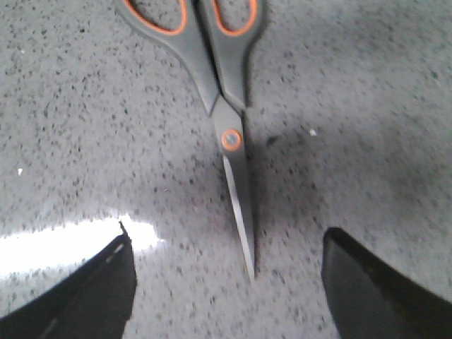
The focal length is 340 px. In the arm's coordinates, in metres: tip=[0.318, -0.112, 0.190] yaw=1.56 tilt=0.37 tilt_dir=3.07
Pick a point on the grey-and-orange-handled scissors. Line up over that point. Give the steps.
Grey-and-orange-handled scissors: pixel (219, 78)
Spot straight below the gripper: (225, 218)
Offset right in the picture: about -0.002 m
Offset up in the picture: about 0.079 m
Picture right, in the arm's axes = (cos(yaw), sin(yaw)) = (cos(1.56), sin(1.56)) = (0.011, 1.000)
Picture up, in the arm's axes = (-sin(yaw), cos(yaw)) = (-1.000, 0.011)
Move = offset right * picture right + offset up * picture up = -0.002 * (0.011, 1.000) + 0.079 * (-1.000, 0.011) = (-0.079, -0.001) m
Goal = tip + move = (0.318, -0.112) + (-0.079, -0.001) = (0.239, -0.113) m
Distance to move = sqrt((-0.079)^2 + (-0.001)^2) = 0.079 m
Lined up before the move (within 0.02 m)? 0.079 >= 0.02, so no
